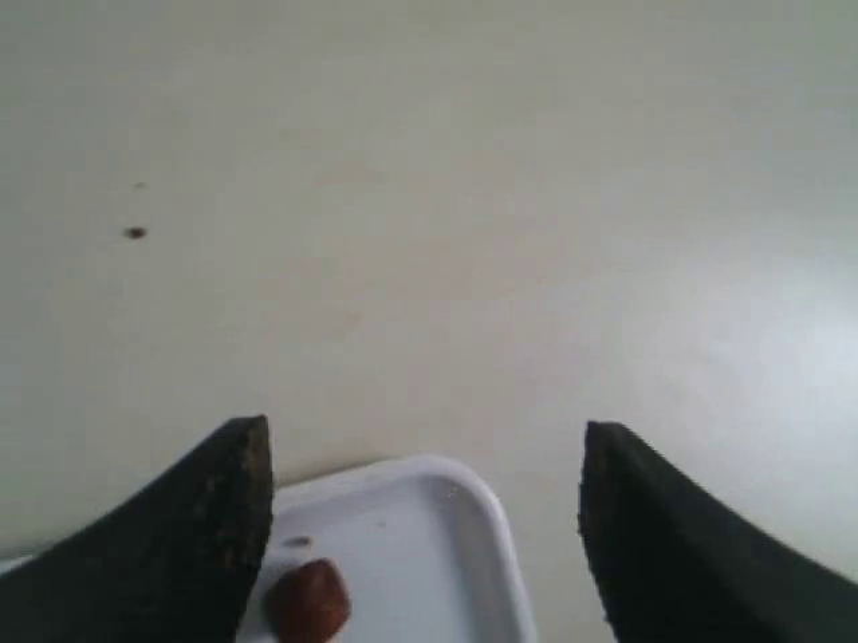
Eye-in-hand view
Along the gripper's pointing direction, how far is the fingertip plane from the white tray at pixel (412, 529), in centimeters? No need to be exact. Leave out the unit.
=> 8
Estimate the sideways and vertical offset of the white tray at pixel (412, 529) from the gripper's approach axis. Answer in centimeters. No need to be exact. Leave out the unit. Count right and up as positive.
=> [-1, -8]
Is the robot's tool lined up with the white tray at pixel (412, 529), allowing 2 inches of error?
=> no
